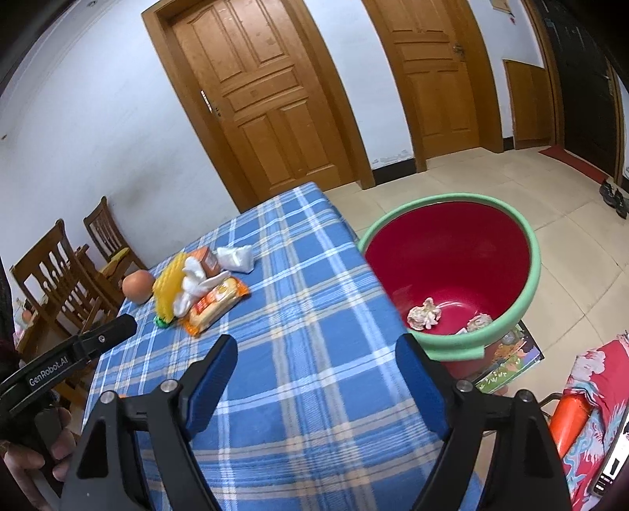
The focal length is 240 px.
### Of the two, pixel (519, 306) and pixel (387, 75), which is closest to the camera? Answer in a sentence.
The nearer one is pixel (519, 306).

### Pixel (236, 404) — depth? No need to be exact. Answer in a sentence.
Its depth is about 19 cm.

### Which would the camera see as farther away: pixel (133, 183) or pixel (272, 356)? Tell me briefly.
Probably pixel (133, 183).

### Which lies at a shorter distance from the camera: pixel (463, 248) or pixel (344, 357)? Tell me briefly.
Pixel (344, 357).

### What's the straight distance from pixel (463, 248) over to pixel (272, 356)? No need to be exact. Tell me briefly.
Somewhere around 35 cm.

